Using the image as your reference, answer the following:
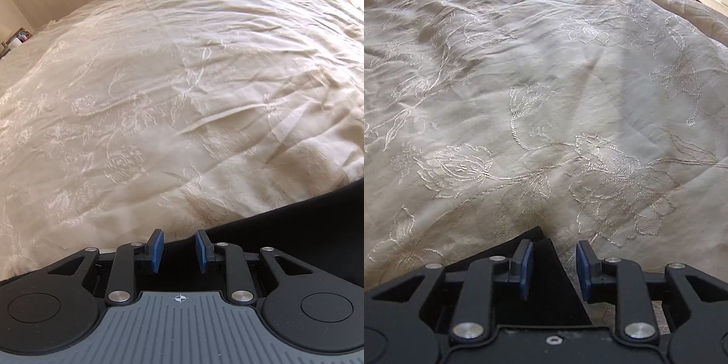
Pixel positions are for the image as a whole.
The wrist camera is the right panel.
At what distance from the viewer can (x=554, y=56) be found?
0.911 ft

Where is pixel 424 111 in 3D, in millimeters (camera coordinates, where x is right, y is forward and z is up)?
(-116, 255, 66)

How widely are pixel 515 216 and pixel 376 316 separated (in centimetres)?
13.7

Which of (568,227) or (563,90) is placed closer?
(568,227)

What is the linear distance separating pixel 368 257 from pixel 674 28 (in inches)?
15.30

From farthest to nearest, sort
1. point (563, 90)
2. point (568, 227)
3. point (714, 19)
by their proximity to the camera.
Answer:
1. point (714, 19)
2. point (563, 90)
3. point (568, 227)

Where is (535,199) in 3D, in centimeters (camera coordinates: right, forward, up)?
(-0.7, 19.5, -1.1)

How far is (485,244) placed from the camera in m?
0.186

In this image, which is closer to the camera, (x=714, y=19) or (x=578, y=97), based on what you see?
(x=578, y=97)

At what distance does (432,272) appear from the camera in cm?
8.4

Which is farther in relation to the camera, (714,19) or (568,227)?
(714,19)

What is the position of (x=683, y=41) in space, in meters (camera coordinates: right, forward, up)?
(0.155, 0.277, 0.159)

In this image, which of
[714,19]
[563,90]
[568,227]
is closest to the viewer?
[568,227]

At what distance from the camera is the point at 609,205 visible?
0.191m

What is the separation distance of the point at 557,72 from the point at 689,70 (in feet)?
0.438

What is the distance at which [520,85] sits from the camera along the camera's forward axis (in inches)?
10.18

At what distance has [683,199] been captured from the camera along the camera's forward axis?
0.186 metres

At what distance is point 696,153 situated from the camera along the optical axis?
201mm

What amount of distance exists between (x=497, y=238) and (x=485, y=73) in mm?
170

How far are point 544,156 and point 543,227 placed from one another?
55mm

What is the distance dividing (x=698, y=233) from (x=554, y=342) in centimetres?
15.4

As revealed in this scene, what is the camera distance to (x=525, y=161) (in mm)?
211

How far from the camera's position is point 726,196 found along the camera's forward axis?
0.589 ft
